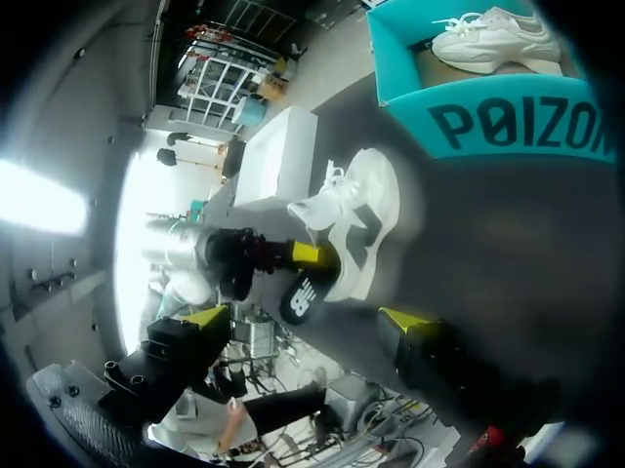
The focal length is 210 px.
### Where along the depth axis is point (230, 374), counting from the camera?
2.06 m

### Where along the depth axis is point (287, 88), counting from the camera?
2.64 m

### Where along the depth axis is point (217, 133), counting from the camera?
4.19 m

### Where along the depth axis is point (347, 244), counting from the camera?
0.31 m

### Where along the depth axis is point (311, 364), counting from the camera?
1.59 m

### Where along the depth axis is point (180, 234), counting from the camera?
0.33 m

